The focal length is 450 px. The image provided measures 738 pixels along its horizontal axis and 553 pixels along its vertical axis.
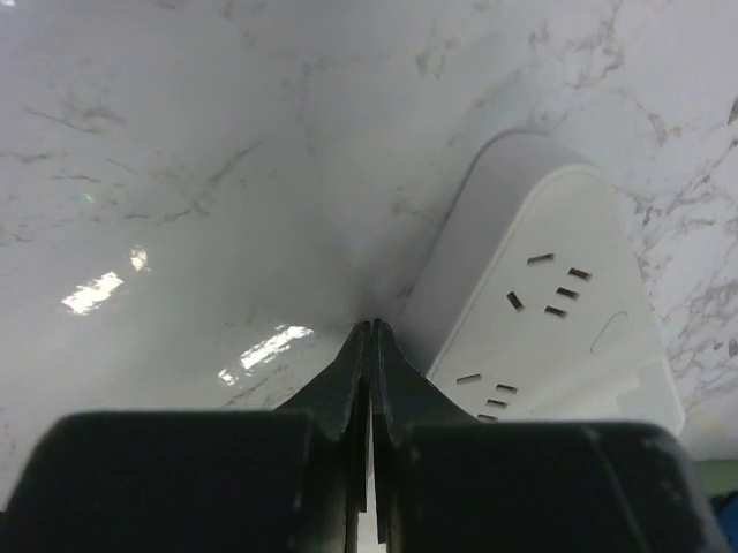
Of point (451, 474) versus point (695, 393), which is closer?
point (451, 474)

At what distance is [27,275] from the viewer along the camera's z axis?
0.103m

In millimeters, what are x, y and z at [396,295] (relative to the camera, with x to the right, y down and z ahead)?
(7, 6, 150)

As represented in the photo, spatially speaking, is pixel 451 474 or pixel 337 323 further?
pixel 337 323

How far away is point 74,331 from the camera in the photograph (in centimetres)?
11.4

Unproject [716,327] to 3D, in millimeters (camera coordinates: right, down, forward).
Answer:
(195, 28, 255)

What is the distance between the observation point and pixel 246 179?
0.111 m

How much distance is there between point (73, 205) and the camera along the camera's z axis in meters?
0.099

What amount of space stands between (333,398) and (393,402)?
0.012 metres

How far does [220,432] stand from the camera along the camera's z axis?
0.034 meters

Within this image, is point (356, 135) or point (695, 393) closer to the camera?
point (356, 135)

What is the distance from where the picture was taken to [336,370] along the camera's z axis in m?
0.102

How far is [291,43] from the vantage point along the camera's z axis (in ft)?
0.325

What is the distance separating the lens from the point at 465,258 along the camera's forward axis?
128mm

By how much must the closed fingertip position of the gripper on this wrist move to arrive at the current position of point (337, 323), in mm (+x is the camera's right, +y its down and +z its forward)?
(-11, -4, -3)

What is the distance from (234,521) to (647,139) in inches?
6.93

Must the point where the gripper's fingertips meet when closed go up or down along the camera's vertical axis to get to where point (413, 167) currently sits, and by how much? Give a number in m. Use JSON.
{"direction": "up", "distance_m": 0.050}

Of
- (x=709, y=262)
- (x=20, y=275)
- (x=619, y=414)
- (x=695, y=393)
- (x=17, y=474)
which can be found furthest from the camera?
(x=695, y=393)

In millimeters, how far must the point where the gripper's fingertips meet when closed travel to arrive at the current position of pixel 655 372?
116

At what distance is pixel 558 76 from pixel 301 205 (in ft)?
0.272

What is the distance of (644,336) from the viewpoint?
15.8 cm

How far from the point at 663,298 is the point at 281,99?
203mm

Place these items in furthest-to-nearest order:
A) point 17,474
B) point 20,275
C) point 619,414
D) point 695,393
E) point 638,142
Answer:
point 695,393, point 619,414, point 638,142, point 17,474, point 20,275

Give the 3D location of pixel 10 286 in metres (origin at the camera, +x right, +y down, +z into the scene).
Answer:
(-0.084, 0.002, 0.103)

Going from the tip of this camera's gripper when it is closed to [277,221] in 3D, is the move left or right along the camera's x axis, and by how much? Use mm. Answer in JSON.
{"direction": "left", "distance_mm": 24}

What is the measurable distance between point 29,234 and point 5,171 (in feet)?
0.048

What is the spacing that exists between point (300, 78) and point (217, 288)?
0.059 metres
